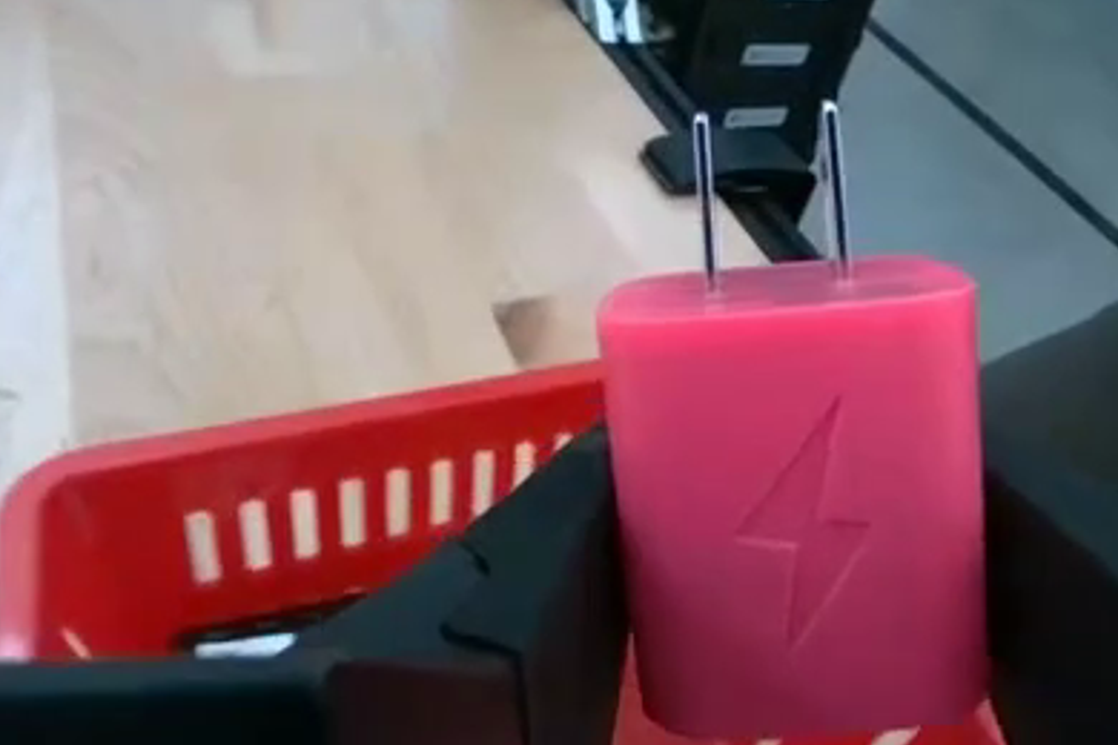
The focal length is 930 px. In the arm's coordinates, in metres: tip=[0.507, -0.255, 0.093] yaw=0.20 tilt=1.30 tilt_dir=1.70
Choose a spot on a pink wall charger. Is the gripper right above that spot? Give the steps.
Pink wall charger: pixel (795, 491)
Where the gripper would land: (781, 449)
Error right in the picture ≈ -0.004 m
Error up in the picture ≈ -0.019 m
Picture right, in the arm's axes = (cos(yaw), sin(yaw)) = (cos(0.20), sin(0.20)) = (0.980, 0.199)
Picture up, in the arm's axes = (-sin(yaw), cos(yaw)) = (-0.199, 0.980)
Move = error right × picture right + error up × picture up = -0.004 × (0.980, 0.199) + (-0.019) × (-0.199, 0.980) = (0.000, -0.019) m
New position = tip + move = (0.507, -0.255) + (0.000, -0.019) = (0.507, -0.274) m
Distance to move = √(0.000² + (-0.019)²) = 0.019 m
Lined up (within 0.02 m)? 0.019 < 0.02, so yes
